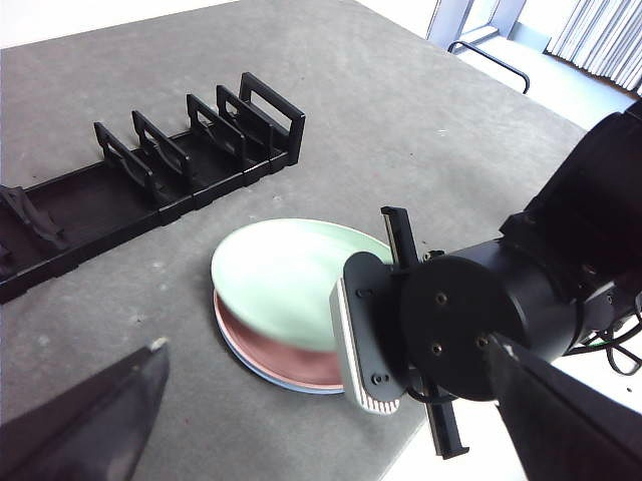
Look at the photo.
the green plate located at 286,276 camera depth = 0.481 m.
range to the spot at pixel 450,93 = 0.883 m.
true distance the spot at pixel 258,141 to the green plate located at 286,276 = 0.225 m.
